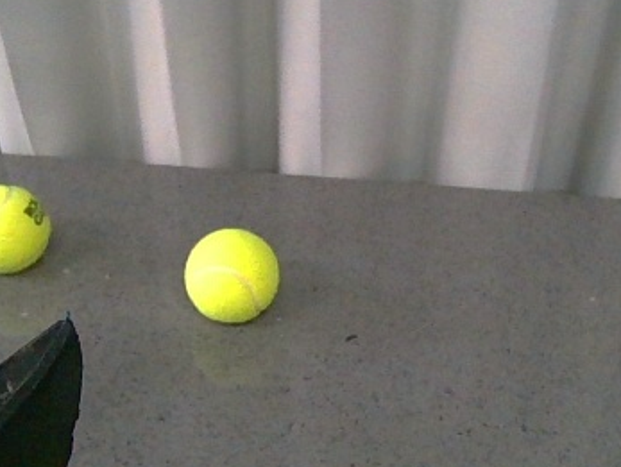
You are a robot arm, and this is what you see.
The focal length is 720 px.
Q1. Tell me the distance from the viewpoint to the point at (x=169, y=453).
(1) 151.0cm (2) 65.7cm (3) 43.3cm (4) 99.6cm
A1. 3

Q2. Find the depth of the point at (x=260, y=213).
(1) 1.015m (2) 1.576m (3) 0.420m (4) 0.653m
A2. 4

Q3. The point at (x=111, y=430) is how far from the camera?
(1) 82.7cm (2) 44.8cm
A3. 2

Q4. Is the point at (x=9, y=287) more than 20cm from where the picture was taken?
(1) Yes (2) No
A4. 1

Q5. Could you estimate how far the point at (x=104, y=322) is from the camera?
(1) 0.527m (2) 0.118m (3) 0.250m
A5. 1

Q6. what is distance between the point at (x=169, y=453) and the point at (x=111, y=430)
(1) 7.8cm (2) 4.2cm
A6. 2

